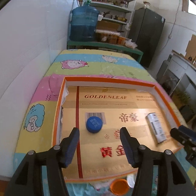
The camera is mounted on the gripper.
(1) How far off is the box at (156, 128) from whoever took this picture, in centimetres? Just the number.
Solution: 17.5
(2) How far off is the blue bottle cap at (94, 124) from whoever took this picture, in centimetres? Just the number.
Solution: 15.9
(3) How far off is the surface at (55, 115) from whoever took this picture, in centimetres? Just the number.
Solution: 14.5
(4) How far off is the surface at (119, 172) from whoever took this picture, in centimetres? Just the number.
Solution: 11.4
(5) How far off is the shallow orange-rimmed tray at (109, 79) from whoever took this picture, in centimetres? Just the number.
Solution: 25.7
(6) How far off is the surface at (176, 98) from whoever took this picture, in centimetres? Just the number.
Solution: 96.2
